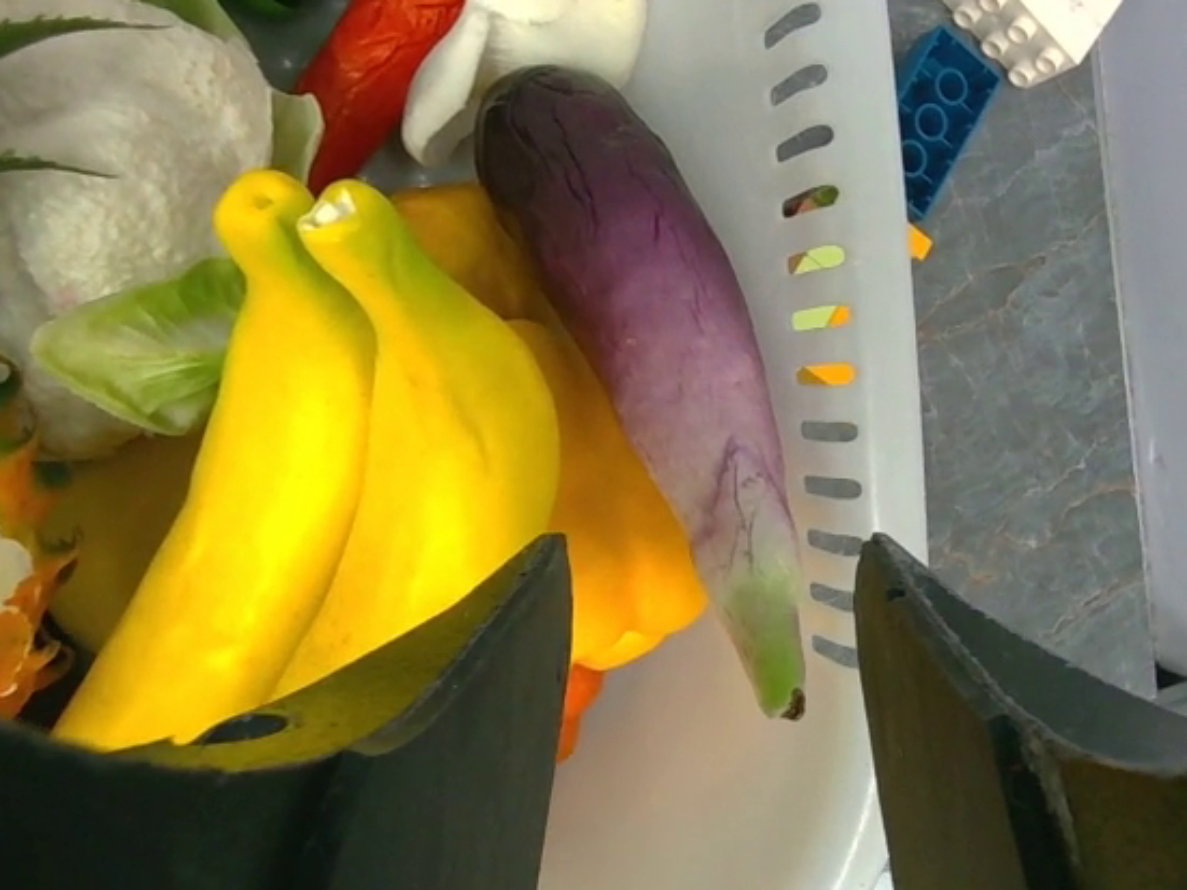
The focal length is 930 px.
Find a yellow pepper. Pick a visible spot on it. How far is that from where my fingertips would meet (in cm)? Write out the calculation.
Where the fingertips would meet: at (713, 552), depth ≈ 15.0 cm
Yellow pepper: at (643, 595), depth ≈ 21.6 cm
Forward = object depth - fingertip depth = 21.6 - 15.0 = 6.6 cm
Right of the fingertips ≈ -1.7 cm
Down from the fingertips ≈ 1.8 cm
Distance = √(forward² + right² + down²) = √(6.6² + (-1.7)² + 1.8²) = 7.0 cm
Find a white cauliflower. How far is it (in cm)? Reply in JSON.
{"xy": [128, 104], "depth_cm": 17.8}
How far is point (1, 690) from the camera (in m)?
0.156
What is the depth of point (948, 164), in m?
0.336
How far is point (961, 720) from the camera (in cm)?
8.1
